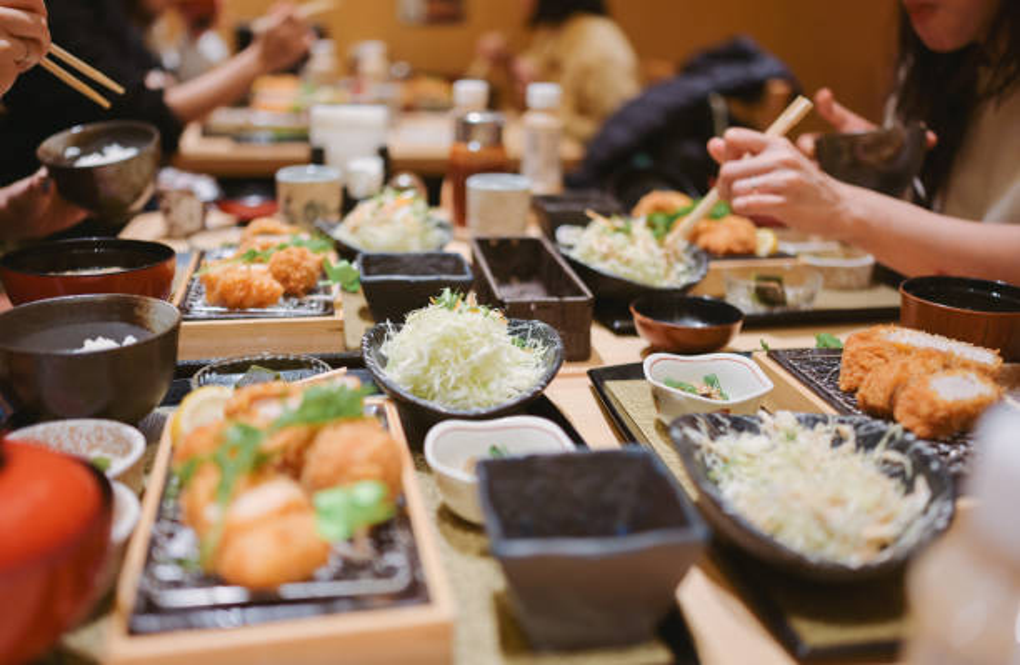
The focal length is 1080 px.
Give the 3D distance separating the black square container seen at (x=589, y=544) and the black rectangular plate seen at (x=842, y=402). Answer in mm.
316 mm
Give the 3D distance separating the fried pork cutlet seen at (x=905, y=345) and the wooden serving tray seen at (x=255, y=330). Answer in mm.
519 mm
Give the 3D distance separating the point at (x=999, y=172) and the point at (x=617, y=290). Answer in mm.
448 mm
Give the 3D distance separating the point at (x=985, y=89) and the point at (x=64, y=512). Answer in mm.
998 mm
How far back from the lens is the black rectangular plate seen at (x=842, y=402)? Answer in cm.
80 cm
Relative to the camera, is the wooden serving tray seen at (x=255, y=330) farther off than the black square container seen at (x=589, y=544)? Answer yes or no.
yes
